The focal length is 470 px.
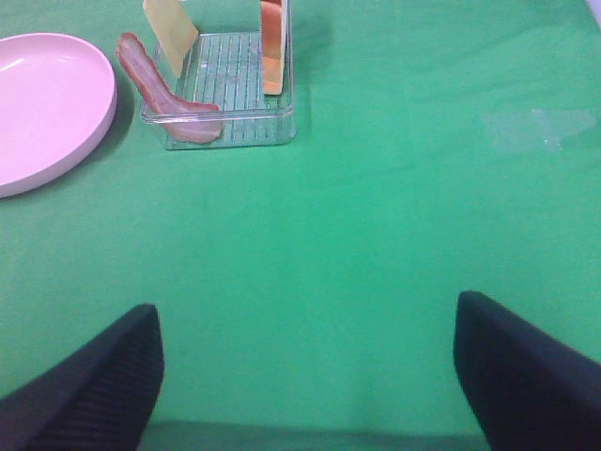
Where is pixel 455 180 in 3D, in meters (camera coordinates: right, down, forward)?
(0.133, -0.023, 0.402)

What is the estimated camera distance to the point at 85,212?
15.81 inches

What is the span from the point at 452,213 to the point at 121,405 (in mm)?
331

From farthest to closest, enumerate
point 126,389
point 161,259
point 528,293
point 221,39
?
point 221,39, point 161,259, point 528,293, point 126,389

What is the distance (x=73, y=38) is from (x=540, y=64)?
0.474 meters

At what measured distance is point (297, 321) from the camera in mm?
339

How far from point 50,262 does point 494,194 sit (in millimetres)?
364

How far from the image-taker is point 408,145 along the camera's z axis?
42.6cm

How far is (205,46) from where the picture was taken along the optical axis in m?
0.517

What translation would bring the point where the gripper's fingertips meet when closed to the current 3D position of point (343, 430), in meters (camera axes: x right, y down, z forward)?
(0.027, 0.109, 0.178)

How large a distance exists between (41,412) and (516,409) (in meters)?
0.084

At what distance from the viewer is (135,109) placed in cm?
46.8

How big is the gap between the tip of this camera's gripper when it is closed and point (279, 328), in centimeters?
22.4

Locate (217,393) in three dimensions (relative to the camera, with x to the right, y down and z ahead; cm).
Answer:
(-5.5, 12.3, 31.5)

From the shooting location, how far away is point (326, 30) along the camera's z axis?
1.716 ft

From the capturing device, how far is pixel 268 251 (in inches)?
14.68

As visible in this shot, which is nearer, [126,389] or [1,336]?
[126,389]

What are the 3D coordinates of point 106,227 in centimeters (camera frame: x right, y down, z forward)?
(-16.1, 1.6, 39.2)

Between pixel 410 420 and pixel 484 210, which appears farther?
pixel 484 210

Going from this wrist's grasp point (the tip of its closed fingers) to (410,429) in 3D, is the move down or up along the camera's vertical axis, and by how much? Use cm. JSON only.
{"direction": "down", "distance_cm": 10.8}

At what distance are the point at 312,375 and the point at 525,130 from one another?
11.42 inches

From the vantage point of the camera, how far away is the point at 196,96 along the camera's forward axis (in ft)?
1.557

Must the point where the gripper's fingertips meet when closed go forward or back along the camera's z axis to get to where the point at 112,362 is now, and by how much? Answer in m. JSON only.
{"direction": "back", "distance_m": 0.029}

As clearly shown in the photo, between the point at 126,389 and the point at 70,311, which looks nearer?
the point at 126,389

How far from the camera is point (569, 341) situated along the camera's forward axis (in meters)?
0.322

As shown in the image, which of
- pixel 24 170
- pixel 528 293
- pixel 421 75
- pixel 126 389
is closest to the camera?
pixel 126 389

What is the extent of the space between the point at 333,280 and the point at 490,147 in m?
0.191
